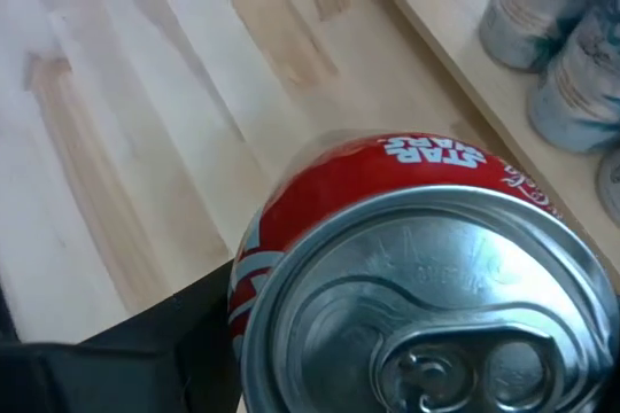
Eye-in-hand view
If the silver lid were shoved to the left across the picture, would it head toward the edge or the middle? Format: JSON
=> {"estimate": "the middle"}
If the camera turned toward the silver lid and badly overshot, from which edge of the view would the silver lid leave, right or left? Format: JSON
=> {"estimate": "left"}
